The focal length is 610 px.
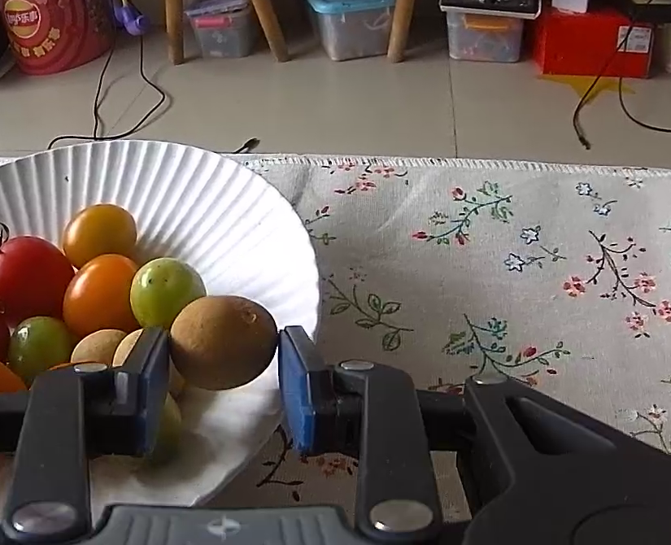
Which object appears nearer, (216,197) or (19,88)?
(216,197)

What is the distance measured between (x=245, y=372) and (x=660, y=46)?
3.701ft

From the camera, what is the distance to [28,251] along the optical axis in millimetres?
210

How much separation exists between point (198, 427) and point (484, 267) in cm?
13.9

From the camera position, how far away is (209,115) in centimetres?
97.9

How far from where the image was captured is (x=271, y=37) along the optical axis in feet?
3.50

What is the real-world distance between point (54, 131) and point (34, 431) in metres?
1.07

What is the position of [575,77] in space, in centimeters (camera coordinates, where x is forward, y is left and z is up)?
(99.5, -44.6, 33.2)

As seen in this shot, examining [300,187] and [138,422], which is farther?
[300,187]

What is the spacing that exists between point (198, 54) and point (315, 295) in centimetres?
107.2

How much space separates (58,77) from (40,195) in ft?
3.46

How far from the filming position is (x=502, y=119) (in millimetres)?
921

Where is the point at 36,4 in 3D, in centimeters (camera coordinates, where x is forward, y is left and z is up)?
(104.4, 60.3, 54.8)

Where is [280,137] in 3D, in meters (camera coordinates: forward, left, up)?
(0.924, 0.084, 0.210)

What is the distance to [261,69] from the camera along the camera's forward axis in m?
1.08

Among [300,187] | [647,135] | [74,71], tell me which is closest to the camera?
[300,187]

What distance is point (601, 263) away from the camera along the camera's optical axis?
25.0cm

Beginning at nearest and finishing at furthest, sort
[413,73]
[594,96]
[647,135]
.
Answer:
[647,135], [594,96], [413,73]

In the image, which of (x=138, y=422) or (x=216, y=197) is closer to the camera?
(x=138, y=422)

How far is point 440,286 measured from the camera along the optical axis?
24.6 cm

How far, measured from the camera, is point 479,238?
26.2cm

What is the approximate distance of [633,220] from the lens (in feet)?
0.87

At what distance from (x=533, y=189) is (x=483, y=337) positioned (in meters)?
0.09
